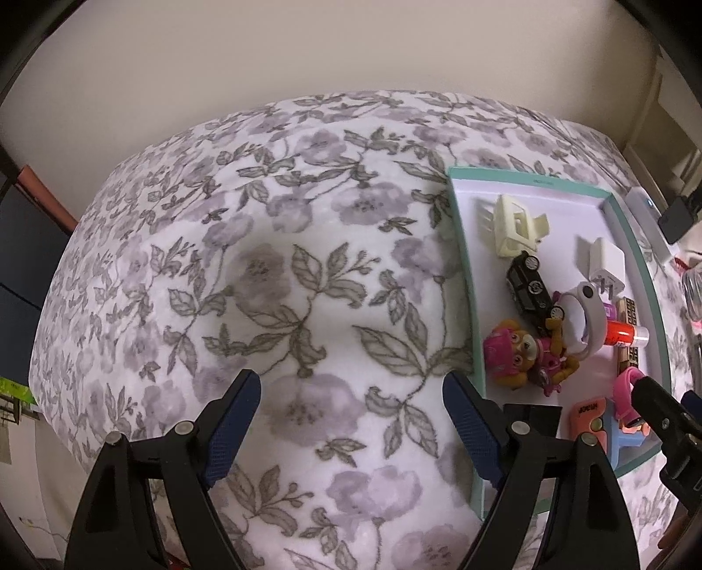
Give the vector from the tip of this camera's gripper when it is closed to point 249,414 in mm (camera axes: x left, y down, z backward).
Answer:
(40, 11, 34)

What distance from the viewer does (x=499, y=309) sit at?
0.635 ft

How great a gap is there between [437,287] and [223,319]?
0.627 ft

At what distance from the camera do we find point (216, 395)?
7.98 inches

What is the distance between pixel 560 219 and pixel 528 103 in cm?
30.3

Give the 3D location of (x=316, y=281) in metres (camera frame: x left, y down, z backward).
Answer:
(0.029, -0.017, -0.231)

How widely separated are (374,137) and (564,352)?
316mm

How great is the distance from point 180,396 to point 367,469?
0.179 m

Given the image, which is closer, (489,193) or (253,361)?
(253,361)

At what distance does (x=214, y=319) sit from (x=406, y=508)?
230 mm

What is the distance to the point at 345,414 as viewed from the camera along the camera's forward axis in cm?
18.5

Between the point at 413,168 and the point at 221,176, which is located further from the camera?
the point at 221,176

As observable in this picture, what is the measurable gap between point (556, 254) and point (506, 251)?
66 mm

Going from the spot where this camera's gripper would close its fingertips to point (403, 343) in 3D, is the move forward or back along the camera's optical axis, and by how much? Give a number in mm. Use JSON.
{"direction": "forward", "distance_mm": 69}

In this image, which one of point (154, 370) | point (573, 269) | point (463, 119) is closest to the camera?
point (573, 269)

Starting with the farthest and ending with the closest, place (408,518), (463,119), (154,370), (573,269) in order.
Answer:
(463,119) > (154,370) > (573,269) > (408,518)

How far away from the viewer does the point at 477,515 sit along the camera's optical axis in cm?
12.2

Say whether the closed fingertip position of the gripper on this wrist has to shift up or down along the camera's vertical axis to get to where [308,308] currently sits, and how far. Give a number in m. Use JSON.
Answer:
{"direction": "up", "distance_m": 0.029}

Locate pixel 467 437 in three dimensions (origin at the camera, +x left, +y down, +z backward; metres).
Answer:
(-0.044, 0.051, -0.085)

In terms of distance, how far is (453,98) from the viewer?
328 millimetres

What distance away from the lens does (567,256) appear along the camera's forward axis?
0.199 metres

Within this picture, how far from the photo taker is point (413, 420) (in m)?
0.176

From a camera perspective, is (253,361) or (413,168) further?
(413,168)

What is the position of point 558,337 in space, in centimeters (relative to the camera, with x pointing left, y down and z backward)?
(-14.3, 2.5, -14.3)

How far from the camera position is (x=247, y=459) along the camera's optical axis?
178 millimetres

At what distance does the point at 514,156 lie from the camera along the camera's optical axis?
0.262 metres

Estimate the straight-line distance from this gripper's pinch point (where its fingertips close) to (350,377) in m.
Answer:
0.068
